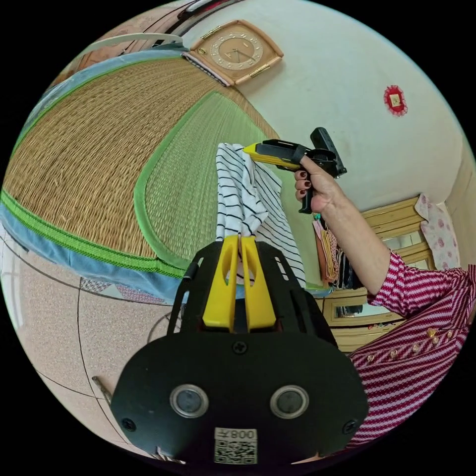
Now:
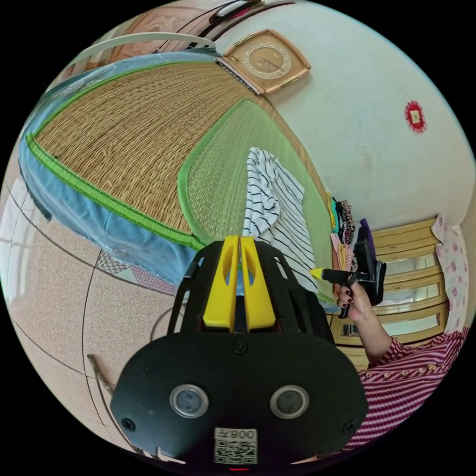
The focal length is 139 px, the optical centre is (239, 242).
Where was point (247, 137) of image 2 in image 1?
[215, 133]
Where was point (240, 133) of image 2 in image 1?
[206, 129]
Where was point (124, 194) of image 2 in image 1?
[78, 226]
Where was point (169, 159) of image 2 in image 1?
[124, 174]
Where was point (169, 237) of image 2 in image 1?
[132, 266]
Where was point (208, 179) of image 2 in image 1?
[170, 189]
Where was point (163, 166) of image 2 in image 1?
[117, 184]
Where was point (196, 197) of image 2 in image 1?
[157, 213]
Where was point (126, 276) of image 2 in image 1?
[111, 293]
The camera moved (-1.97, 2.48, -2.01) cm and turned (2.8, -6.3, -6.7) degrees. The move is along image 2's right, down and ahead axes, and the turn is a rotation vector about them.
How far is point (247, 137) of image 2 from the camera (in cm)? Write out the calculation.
Same point in image 1: (215, 133)
Lens distortion: too large to triangulate
Estimated depth ≈ 32.3 cm
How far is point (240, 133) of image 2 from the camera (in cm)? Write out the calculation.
Same point in image 1: (206, 129)
Lens distortion: too large to triangulate
Estimated depth ≈ 30.2 cm
